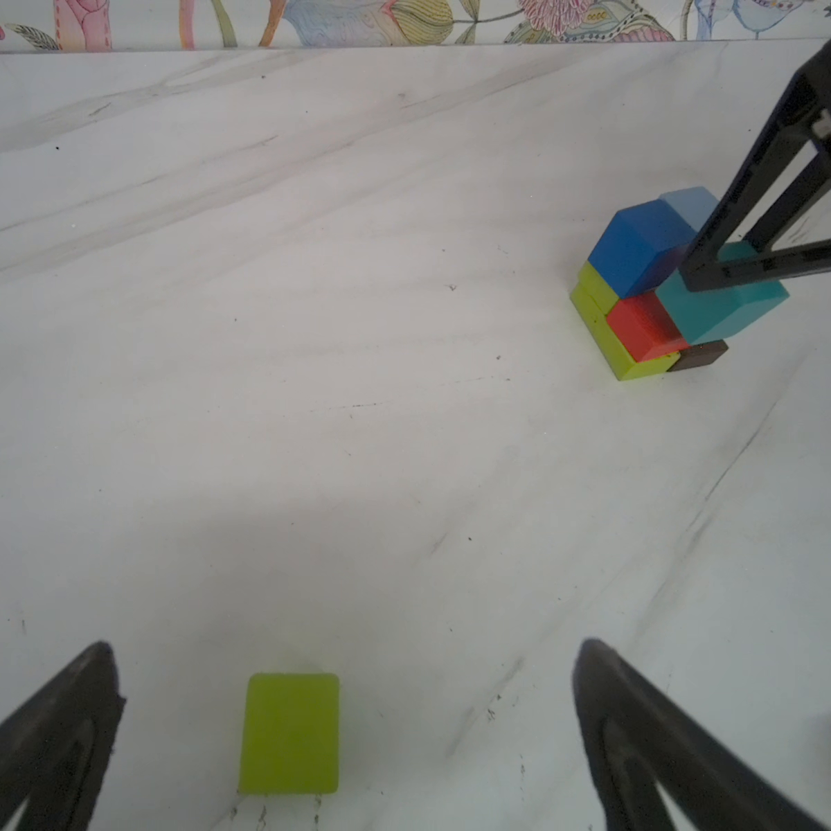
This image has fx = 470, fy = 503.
Input: Is the sign of range_to(the yellow-green block at (x=624, y=368)) minus range_to(the yellow-green cube at (x=292, y=708)) negative or positive?
Output: Positive
Input: Would the yellow-green cube at (x=292, y=708) need a longer hook than the yellow-green block at (x=624, y=368) to pull it in to the camera?
Output: No
Input: Which side of the teal block at (x=712, y=316), right or left as the camera sees it, would you poke so that it slides closer to the yellow-green cube at (x=292, y=708)?
Output: Right
Input: If the yellow-green cube at (x=292, y=708) slid steadily rightward across the picture while the yellow-green block at (x=624, y=368) stayed put, would their side-to-side gap shrink at first?
Output: Yes
Input: To spot the yellow-green block at (x=624, y=368) near the beginning of an edge-to-edge sweep of the photo, should the sweep begin at the right or left edge?
Output: Right
